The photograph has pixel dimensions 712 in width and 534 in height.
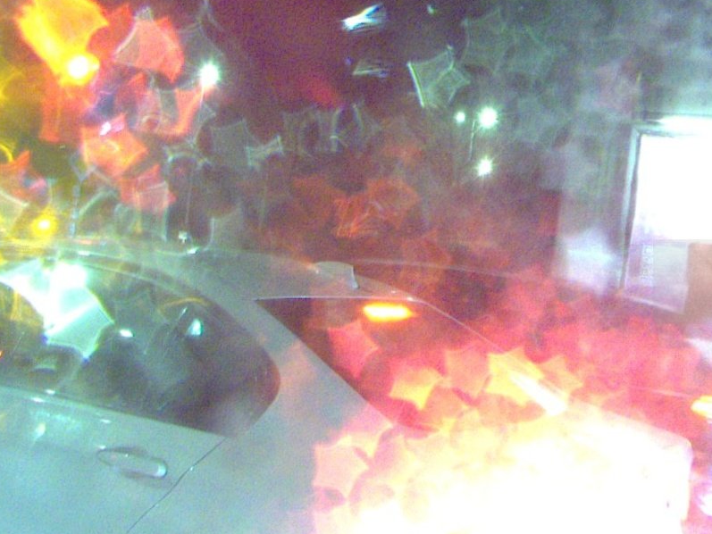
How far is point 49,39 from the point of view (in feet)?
208

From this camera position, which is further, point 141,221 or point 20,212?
point 141,221

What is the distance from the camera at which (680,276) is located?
1047 centimetres

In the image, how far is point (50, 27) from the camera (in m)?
63.3

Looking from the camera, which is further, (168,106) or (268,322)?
(168,106)

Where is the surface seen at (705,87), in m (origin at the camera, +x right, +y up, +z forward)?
(4.19, 2.09, 10.50)

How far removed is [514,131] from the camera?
35988mm

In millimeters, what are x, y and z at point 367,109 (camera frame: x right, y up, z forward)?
(384, 5042, 29125)

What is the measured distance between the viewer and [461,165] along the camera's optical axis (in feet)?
123

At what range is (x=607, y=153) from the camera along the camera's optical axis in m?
11.1

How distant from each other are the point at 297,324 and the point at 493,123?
33842 millimetres

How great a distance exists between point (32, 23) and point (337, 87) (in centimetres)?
4225

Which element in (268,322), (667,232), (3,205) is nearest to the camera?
(268,322)

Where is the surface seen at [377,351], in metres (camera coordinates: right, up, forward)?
(0.07, -0.27, 2.93)

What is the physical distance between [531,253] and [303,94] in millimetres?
15266

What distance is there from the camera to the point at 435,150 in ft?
119

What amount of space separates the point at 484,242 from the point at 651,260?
5.32m

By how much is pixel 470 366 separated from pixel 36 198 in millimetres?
25686

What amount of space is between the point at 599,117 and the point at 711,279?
7.85 ft

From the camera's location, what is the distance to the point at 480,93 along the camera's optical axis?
118 feet

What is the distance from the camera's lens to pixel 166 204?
66201 millimetres

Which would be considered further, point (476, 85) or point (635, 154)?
point (476, 85)

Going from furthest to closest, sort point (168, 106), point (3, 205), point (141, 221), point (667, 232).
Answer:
point (168, 106) → point (141, 221) → point (3, 205) → point (667, 232)
